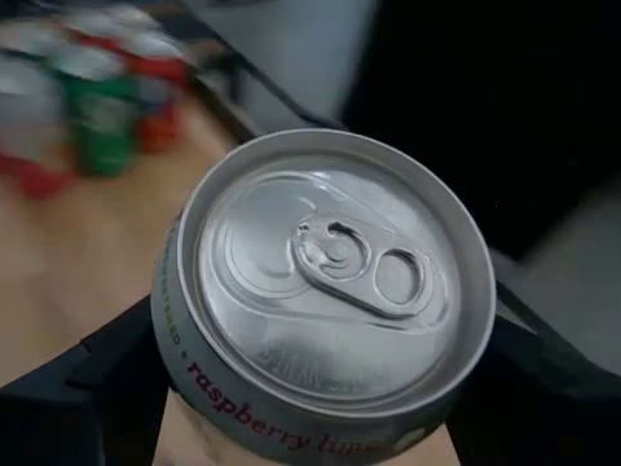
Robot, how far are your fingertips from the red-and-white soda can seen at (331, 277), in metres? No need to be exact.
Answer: 0.04 m.
